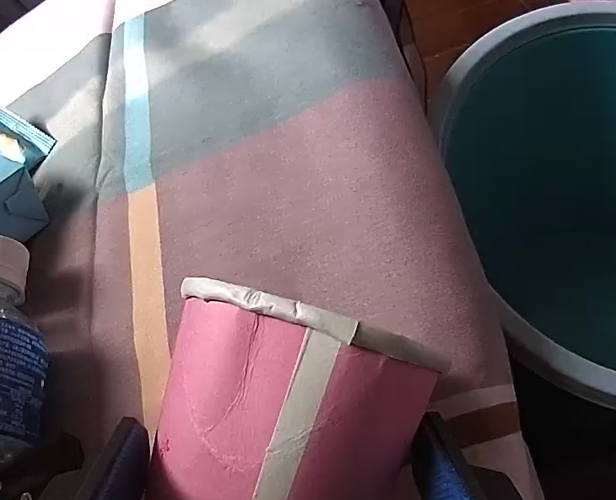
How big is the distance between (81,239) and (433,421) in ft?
0.63

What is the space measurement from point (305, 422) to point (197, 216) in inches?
5.44

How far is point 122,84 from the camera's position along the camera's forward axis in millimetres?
281

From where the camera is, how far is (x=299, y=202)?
0.20 metres

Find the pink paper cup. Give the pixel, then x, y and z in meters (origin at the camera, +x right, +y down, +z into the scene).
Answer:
(273,495), at (-0.006, 0.046, 0.090)

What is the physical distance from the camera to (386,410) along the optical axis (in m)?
0.10

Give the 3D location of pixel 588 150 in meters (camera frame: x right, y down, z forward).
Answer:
(0.210, -0.078, 0.345)

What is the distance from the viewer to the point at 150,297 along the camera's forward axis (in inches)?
8.01

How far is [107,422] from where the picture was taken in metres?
0.18

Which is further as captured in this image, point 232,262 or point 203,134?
point 203,134

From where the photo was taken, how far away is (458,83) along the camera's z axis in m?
0.26

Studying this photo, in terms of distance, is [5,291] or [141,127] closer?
[5,291]

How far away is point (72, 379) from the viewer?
200 mm

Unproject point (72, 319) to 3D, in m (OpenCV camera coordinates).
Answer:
(-0.105, 0.030, 0.215)

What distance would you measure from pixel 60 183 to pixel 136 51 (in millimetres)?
95

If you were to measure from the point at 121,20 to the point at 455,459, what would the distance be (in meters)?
0.34

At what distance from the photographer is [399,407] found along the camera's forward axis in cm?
9.8
